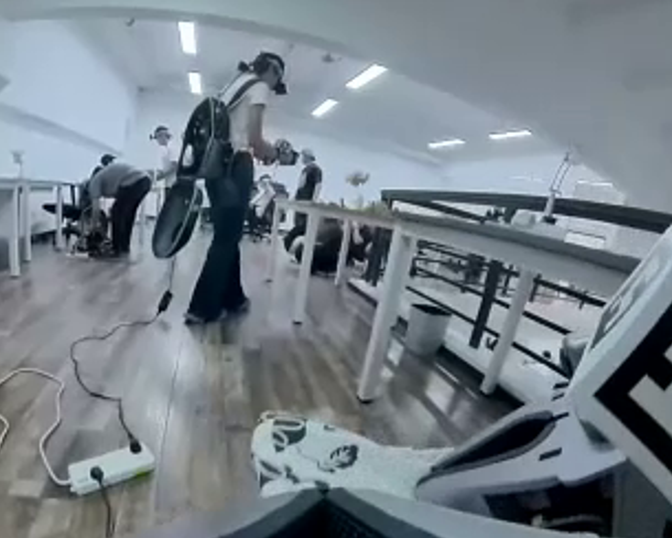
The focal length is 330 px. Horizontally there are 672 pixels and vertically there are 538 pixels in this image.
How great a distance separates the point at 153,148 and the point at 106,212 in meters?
3.610

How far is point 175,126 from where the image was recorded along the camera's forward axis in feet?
20.512

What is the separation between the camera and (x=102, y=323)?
1586 millimetres

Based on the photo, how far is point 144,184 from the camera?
3.183 meters

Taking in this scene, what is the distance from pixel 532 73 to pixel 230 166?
11.966ft

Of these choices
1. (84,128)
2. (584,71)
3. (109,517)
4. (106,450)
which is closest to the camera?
(109,517)

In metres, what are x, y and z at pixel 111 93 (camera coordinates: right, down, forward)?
(-3.907, -3.285, 5.050)

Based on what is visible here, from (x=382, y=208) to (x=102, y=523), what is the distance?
239.6 centimetres

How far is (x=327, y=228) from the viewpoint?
3886 mm

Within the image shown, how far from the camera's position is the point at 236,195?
1815 millimetres

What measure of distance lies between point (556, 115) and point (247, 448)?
476.6 centimetres

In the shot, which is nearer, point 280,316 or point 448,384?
point 448,384

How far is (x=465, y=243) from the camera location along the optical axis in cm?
88.2

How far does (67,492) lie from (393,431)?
107.5cm

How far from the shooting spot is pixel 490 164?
612.8 cm

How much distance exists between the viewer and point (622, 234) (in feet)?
16.081

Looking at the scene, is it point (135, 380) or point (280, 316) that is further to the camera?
point (280, 316)

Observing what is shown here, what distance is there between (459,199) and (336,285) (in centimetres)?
166.9

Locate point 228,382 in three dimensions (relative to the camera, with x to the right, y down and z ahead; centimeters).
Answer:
(-44.8, 46.3, 127.3)

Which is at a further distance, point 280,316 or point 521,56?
point 521,56

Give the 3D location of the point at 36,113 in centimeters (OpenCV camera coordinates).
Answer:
(-339.1, -196.4, 295.6)

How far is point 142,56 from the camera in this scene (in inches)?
194.36

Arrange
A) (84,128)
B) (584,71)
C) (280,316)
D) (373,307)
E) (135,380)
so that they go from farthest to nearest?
1. (84,128)
2. (584,71)
3. (373,307)
4. (280,316)
5. (135,380)
